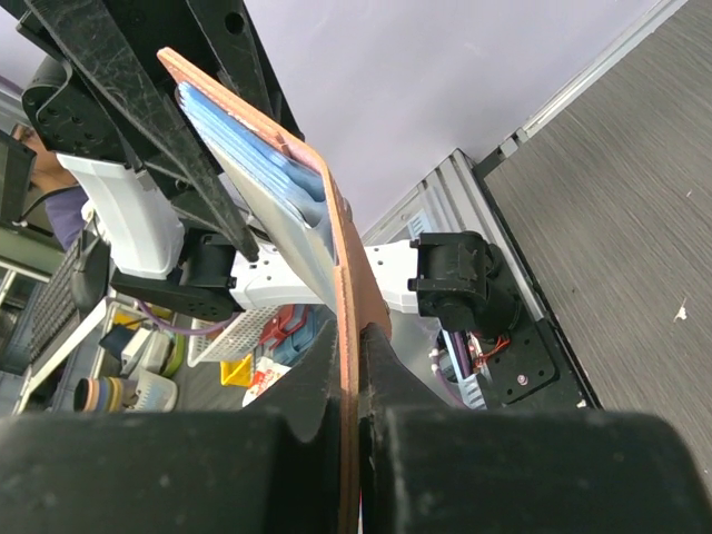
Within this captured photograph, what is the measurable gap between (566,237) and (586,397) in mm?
180

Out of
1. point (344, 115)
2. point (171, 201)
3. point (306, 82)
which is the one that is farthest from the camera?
point (344, 115)

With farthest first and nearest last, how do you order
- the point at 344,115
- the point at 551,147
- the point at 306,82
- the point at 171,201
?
the point at 344,115
the point at 306,82
the point at 551,147
the point at 171,201

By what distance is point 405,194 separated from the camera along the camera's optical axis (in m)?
0.812

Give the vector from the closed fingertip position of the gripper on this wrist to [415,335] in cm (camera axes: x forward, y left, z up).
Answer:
(50.8, -8.3, -7.4)

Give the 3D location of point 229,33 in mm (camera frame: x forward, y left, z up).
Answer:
(182, 48, 88)

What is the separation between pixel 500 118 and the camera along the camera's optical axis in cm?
72.6

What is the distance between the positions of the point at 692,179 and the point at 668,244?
6.8cm

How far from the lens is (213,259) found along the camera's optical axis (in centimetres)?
50.5

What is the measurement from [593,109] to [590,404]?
35.4cm

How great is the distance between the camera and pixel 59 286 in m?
0.724

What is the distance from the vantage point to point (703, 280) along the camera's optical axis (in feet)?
1.343

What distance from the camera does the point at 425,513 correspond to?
0.029m

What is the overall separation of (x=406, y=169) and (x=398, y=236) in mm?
108

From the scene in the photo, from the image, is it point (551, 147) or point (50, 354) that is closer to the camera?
point (551, 147)

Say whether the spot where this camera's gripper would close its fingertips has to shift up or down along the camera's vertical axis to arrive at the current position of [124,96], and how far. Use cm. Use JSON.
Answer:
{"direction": "up", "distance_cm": 8.2}

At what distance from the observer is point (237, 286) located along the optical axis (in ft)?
1.624

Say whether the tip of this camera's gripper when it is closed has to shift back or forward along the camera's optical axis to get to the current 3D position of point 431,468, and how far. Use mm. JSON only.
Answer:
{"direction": "back", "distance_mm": 118}

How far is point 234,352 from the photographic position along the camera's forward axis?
96.9 centimetres

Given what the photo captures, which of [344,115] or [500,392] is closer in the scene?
[500,392]

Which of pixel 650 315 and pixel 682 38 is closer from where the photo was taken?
pixel 650 315

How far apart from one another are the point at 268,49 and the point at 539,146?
36.9 cm

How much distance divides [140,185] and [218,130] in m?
0.273

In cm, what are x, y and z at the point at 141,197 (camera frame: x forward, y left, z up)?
(38.8, 17.2, 5.6)

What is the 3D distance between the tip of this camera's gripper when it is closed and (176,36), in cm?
13.8

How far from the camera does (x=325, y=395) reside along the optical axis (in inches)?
3.39

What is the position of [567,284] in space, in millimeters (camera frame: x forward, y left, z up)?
(510, -226, -19)
